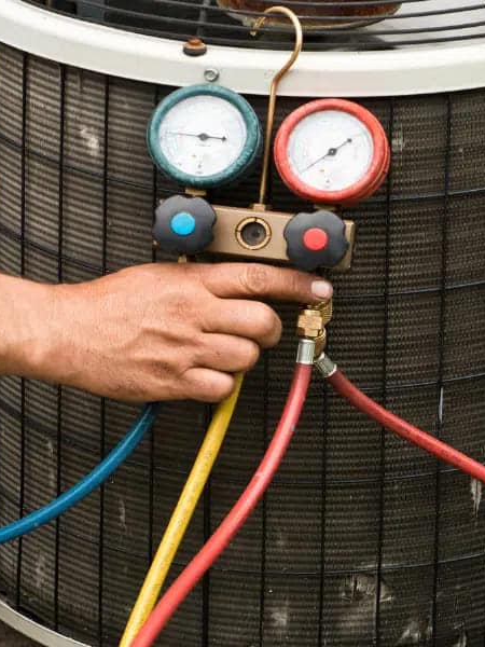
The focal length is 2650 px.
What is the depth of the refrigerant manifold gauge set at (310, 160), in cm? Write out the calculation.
Endpoints: (155, 242), (384, 132)
Real span ≈ 17.0 cm
Span in pixels = √((384 − 155)² + (242 − 132)²) = 254 px
Distance = focal length × real span / span in pixels = 2650 × 17.0 / 254 = 177.4 cm
